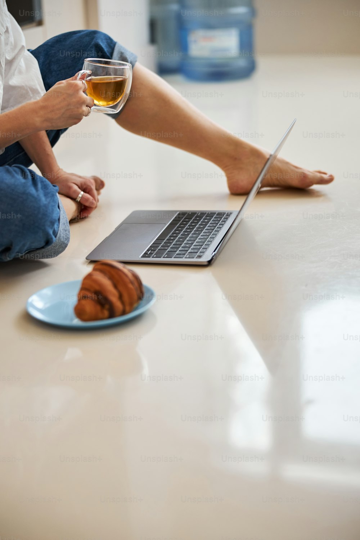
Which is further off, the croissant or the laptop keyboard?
The laptop keyboard is the more distant one.

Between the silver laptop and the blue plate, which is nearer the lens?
Pretty sure it's the blue plate.

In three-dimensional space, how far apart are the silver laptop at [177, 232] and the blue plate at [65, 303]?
~0.33 m

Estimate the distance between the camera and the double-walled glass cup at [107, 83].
The camera is 1.31 m from the double-walled glass cup at [107, 83].

